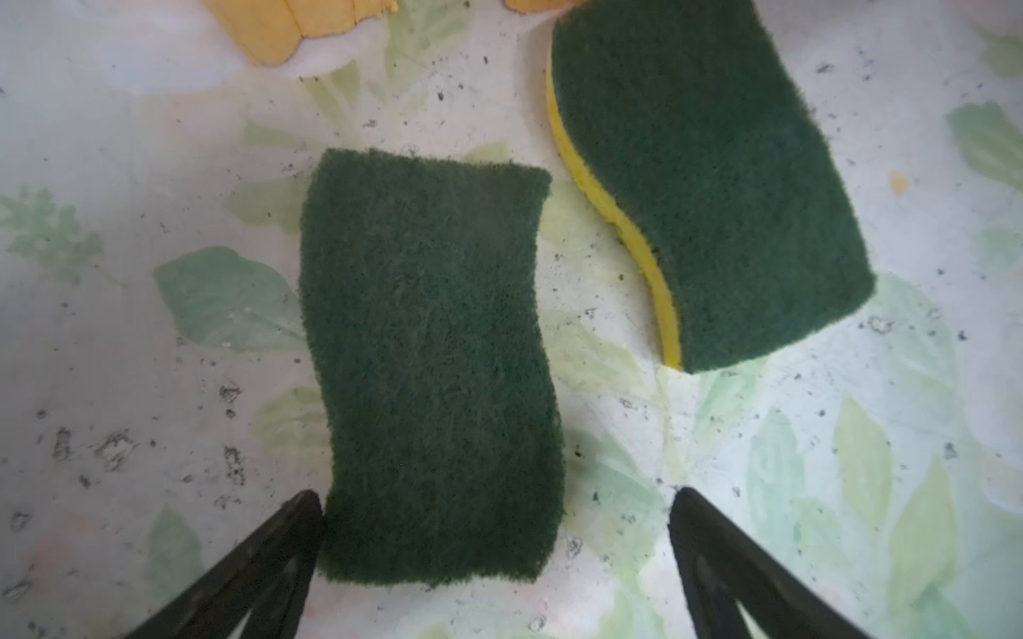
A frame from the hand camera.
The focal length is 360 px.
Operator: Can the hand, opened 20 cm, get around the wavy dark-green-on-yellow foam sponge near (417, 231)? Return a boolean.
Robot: True
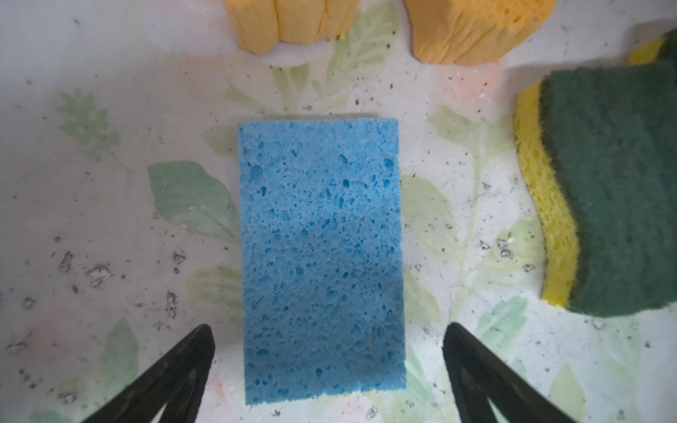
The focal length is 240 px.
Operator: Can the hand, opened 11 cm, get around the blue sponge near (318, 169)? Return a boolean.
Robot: True
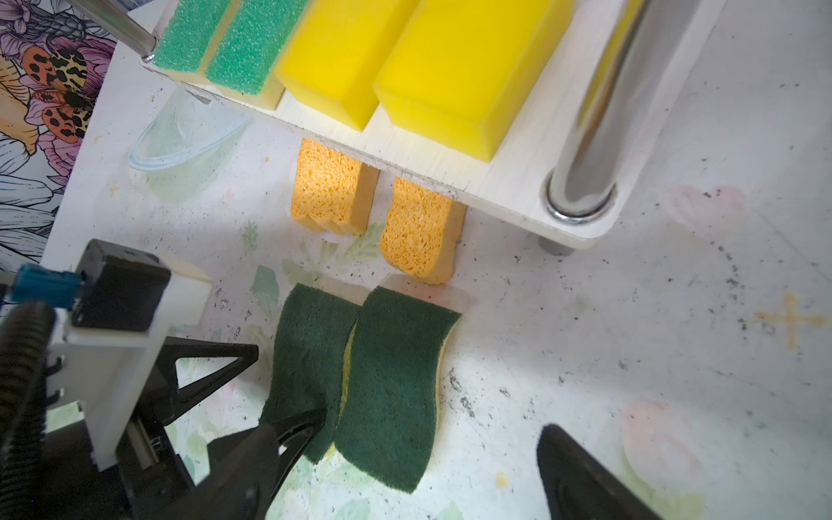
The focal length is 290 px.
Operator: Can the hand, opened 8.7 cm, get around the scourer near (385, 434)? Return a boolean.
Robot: True
